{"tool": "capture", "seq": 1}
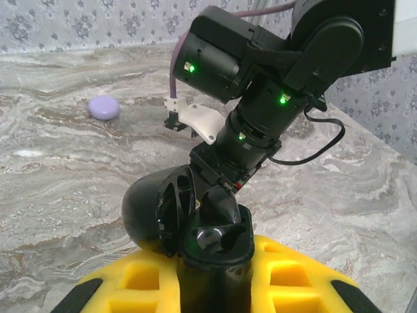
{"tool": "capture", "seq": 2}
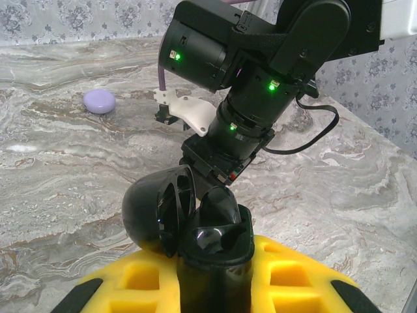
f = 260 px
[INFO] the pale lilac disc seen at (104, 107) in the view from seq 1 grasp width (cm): 4.8
